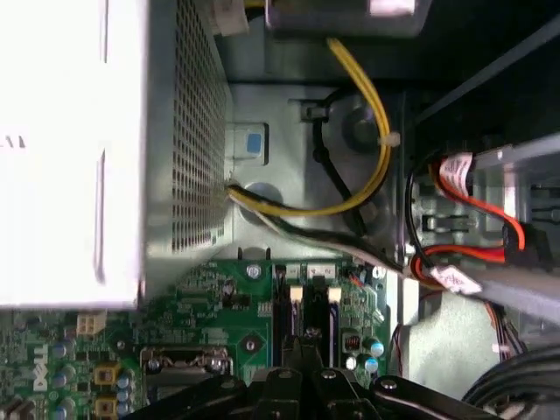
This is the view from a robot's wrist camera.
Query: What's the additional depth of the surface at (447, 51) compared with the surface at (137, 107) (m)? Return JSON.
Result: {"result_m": 0.100}
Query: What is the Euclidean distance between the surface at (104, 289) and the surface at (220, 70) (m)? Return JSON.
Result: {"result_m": 0.124}
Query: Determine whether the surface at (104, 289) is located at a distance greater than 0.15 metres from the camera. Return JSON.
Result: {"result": false}
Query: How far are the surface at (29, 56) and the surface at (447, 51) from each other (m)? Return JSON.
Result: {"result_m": 0.167}
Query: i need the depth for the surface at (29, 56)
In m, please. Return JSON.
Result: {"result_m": 0.061}
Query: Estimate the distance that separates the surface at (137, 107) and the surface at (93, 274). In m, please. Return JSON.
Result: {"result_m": 0.031}
